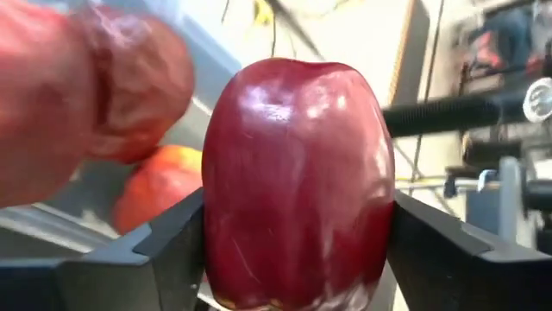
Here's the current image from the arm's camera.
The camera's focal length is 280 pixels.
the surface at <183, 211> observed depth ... 8.2 centimetres.
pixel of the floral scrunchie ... Floral scrunchie not found.
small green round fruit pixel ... Not in this picture.
